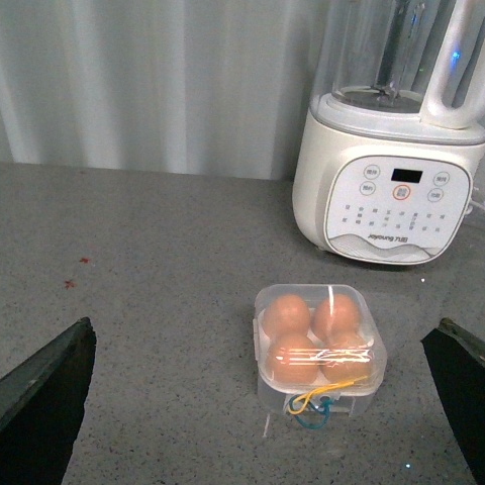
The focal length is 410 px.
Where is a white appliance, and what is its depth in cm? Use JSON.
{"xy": [410, 70], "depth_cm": 49.4}
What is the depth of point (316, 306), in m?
0.372
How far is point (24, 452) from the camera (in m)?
0.070
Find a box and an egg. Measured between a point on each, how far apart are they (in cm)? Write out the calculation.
Box: pixel (318, 341), depth ≈ 34.2 cm
Egg: pixel (291, 363), depth ≈ 30.6 cm
Difference across the image ≈ 3.0 cm
Depth difference = 34.2 − 30.6 = 3.6 cm
Distance = √(difference across the image² + depth difference²) = √(3.0² + 3.6²) = 4.7 cm
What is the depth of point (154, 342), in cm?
38.2
